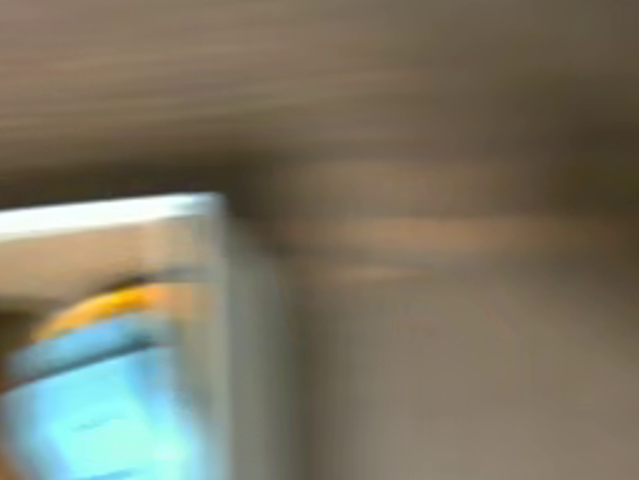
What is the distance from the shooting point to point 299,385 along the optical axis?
1.048 ft

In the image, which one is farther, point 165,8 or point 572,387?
point 165,8

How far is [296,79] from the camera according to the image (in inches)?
13.96

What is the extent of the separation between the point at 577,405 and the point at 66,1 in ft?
0.916

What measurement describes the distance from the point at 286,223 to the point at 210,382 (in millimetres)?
105

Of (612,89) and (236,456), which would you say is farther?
(612,89)

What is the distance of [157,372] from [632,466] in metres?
0.172

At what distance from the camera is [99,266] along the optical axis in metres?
0.289

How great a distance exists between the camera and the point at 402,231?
32.8cm

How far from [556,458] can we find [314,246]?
12.6cm

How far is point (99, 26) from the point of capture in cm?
37.9

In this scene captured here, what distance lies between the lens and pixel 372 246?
1.078 ft

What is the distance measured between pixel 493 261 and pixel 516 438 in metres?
0.069

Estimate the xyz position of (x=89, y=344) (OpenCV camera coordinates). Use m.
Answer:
(-0.071, 0.034, 0.268)

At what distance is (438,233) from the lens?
32.5cm

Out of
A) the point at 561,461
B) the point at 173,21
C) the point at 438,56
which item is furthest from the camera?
the point at 173,21

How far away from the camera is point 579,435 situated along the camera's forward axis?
0.959 feet

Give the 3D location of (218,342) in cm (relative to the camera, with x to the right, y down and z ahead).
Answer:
(-3.0, 3.2, 25.7)

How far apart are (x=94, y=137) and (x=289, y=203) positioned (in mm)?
90

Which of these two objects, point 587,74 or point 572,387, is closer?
point 572,387

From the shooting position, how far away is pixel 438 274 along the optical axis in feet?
1.050

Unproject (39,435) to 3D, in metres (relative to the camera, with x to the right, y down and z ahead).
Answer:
(-0.083, 0.060, 0.256)

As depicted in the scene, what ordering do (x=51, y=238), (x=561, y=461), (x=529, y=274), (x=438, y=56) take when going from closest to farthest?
(x=51, y=238) → (x=561, y=461) → (x=529, y=274) → (x=438, y=56)
